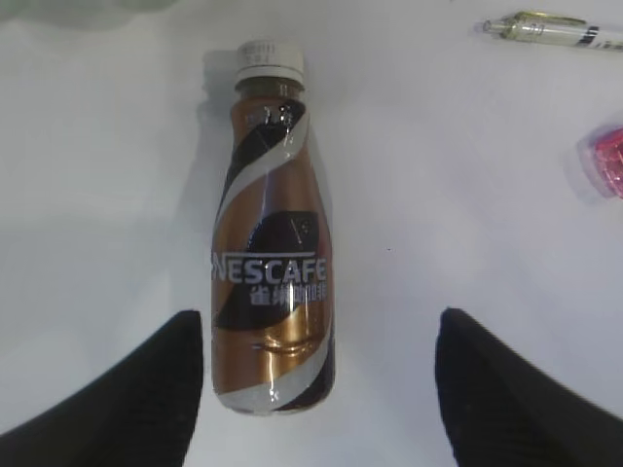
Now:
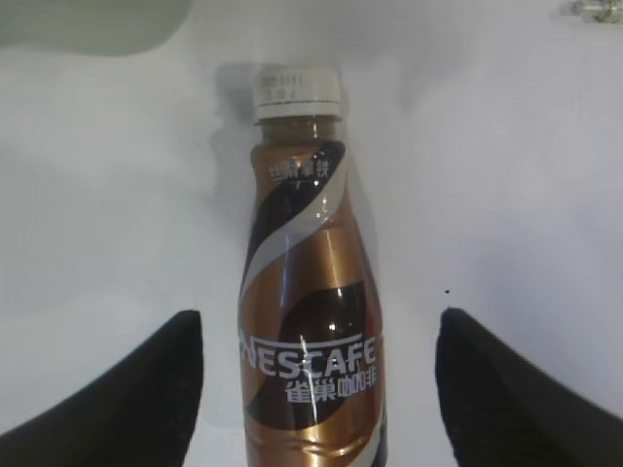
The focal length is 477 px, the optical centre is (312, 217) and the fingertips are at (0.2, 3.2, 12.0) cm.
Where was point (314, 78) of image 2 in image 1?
[284, 49]
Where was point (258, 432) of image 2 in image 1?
[223, 339]
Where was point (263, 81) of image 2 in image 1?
[243, 51]
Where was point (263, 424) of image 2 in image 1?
[228, 329]
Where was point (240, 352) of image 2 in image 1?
[212, 275]
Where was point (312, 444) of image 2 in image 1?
[270, 342]
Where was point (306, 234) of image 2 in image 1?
[274, 165]
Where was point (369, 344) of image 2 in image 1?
[320, 264]
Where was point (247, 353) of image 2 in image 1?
[218, 270]
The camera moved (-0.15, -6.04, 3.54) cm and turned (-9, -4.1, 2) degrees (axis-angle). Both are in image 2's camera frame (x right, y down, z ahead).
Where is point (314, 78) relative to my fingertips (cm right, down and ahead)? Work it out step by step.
In image 1: (284, 49)
Lens distortion: small
With the camera's turn undone = (284, 49) rotated by (9, 4.1, -2) degrees = (310, -40)
Parallax in y = -40 - 78 = -118 px
Pixels from centre = -40 - 217 = -257 px
Depth = (focal length * move down - pixels from centre * move ahead) / parallax = (477 * (-6.04) - (-257) * 3.54) / (-118) = (-2881.08 - (-909.78)) / (-118) = -1971.3 / (-118) = 16.7 cm
Right of the camera = (x - centre x) * depth / focal length = (314 - 312) * 16.7 / 477 = 0.1 cm
Down from the camera = (y - centre y) * depth / focal length = (78 - 217) * 16.7 / 477 = -4.9 cm
From the fingertips = (right, down, depth) - fingertips = (0.1, -4.9, 16.7) - (0.2, 3.2, 12.0) = (-0.1, -8.1, 4.7) cm
Between the fingers? no
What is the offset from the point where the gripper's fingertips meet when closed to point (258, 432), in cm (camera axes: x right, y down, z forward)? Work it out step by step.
In image 1: (223, 339)
Lens distortion: small
With the camera's turn undone = (223, 339) rotated by (9, 4.1, -2) degrees = (263, 263)
Parallax in y = 263 - 432 = -169 px
Pixels from centre = 263 - 217 = 46 px
Depth = (focal length * move down - pixels from centre * move ahead) / parallax = (477 * (-6.04) - 46 * 3.54) / (-169) = (-2881.08 - 162.84) / (-169) = -3043.92 / (-169) = 18.0 cm
Right of the camera = (x - centre x) * depth / focal length = (258 - 312) * 18.0 / 477 = -2.0 cm
Down from the camera = (y - centre y) * depth / focal length = (432 - 217) * 18.0 / 477 = 8.1 cm
From the fingertips = (right, down, depth) - fingertips = (-2.0, 8.1, 18.0) - (0.2, 3.2, 12.0) = (-2.2, 4.9, 6.0) cm
Between the fingers? no
